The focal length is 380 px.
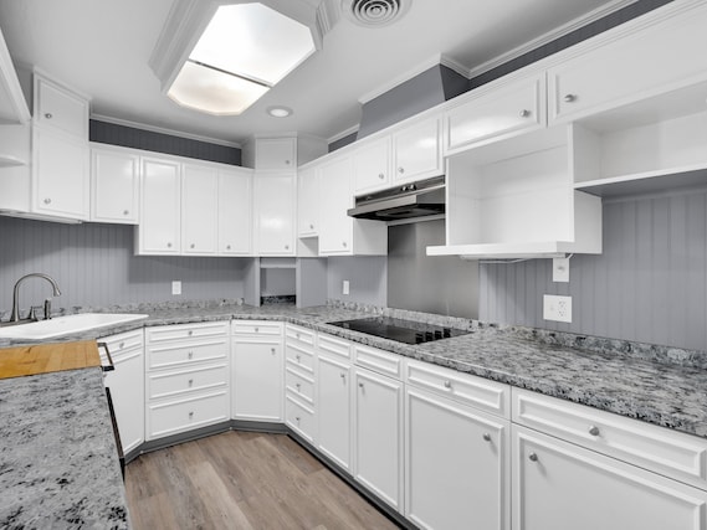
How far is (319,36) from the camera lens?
1799 mm

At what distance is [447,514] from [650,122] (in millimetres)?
1881

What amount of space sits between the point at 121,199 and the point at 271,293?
1.52m

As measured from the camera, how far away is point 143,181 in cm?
293

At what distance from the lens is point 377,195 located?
262cm

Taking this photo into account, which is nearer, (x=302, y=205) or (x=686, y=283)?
(x=686, y=283)

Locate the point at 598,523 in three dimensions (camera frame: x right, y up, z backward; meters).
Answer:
(0.78, -0.82, -1.25)

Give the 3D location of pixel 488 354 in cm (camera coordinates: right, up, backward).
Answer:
(60, -40, -174)

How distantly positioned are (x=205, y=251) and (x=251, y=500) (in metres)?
1.94

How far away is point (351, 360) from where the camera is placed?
2253 millimetres

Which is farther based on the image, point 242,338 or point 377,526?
point 242,338

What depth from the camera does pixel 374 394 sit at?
6.83ft

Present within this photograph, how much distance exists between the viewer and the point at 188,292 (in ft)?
11.2

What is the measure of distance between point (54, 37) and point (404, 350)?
2455 mm

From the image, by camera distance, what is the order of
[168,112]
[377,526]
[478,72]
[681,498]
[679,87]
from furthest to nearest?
[168,112]
[478,72]
[377,526]
[679,87]
[681,498]

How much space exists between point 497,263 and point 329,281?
5.67 feet

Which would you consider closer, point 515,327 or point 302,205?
point 515,327

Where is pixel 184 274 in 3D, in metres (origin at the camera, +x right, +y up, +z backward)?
(-1.54, -0.09, -3.39)

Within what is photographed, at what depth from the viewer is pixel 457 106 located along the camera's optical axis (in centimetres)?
205

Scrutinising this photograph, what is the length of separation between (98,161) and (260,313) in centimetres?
165

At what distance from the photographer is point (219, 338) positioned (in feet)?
9.60

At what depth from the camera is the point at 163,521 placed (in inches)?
75.8

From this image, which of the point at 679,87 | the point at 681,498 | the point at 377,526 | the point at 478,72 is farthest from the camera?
the point at 478,72
